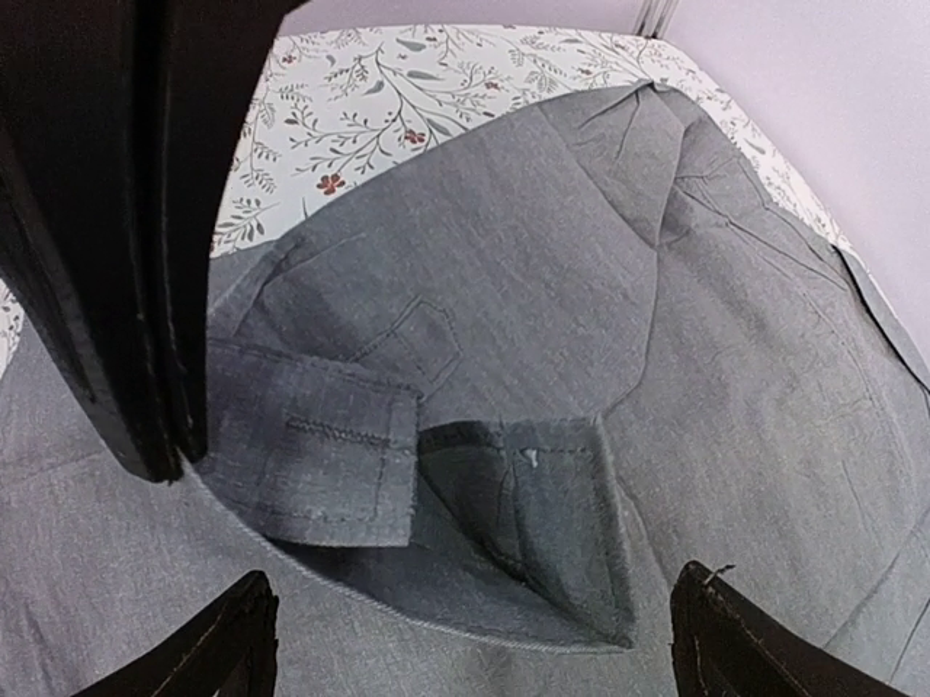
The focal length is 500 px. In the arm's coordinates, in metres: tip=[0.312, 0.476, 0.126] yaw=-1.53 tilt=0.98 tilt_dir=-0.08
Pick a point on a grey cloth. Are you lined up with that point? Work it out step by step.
Grey cloth: at (644, 378)
Spot straight below the gripper: (430, 605)
Gap right in the picture ≈ 0.116 m
Gap up in the picture ≈ 0.113 m
Picture right, in the arm's axes = (cos(yaw), sin(yaw)) = (cos(-1.53), sin(-1.53)) = (0.041, -0.999)
Picture up, in the arm's axes = (-sin(yaw), cos(yaw)) = (0.999, 0.041)
Move = gap right × picture right + gap up × picture up = 0.116 × (0.041, -0.999) + 0.113 × (0.999, 0.041) = (0.118, -0.111) m
New position = tip + move = (0.312, 0.476) + (0.118, -0.111) = (0.430, 0.365) m
Distance to move = √(0.118² + (-0.111)²) = 0.162 m
Lined up (within 0.02 m)? 0.162 ≥ 0.02, so no
